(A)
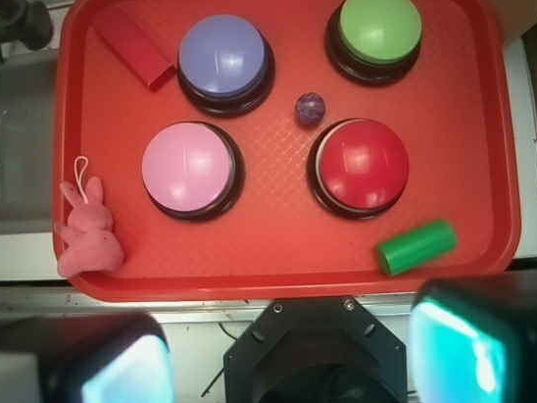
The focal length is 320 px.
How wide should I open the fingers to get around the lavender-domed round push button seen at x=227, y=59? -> Approximately 0.078 metres.
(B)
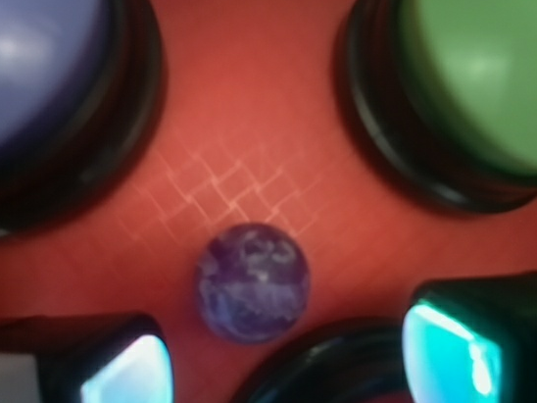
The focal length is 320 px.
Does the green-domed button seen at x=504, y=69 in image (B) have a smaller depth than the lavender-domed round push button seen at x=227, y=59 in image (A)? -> Yes.
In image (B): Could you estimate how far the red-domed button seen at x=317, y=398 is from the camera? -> Approximately 0.067 metres.
